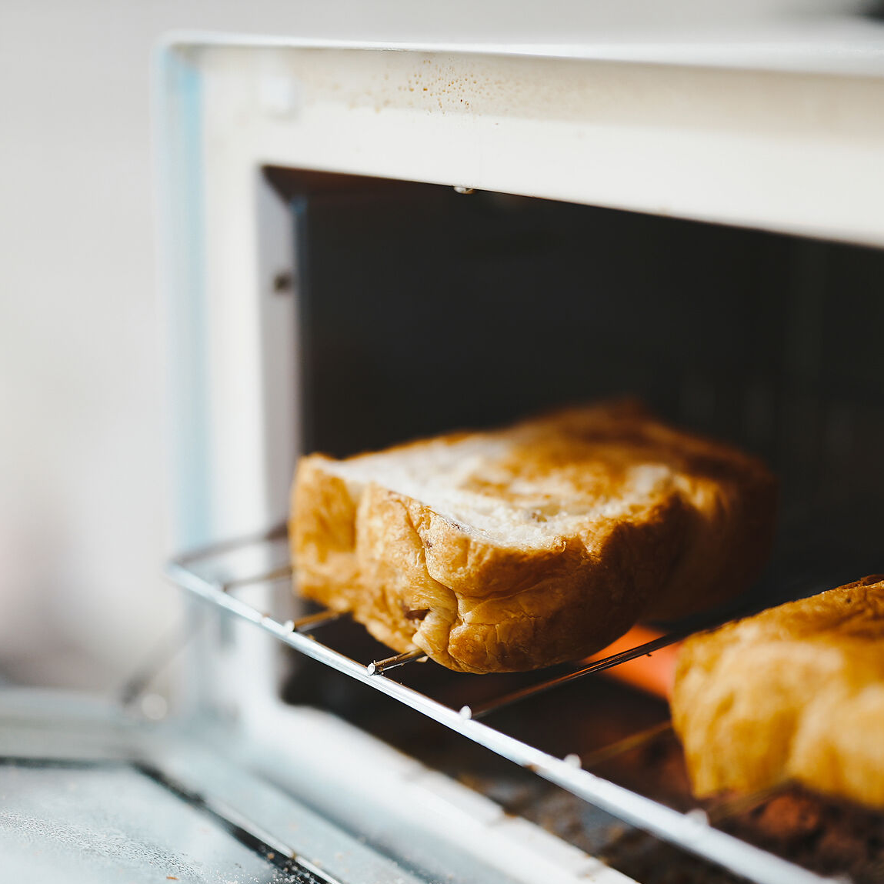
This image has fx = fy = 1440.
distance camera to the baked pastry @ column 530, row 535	0.372 m.
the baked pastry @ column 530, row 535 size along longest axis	0.130 m.
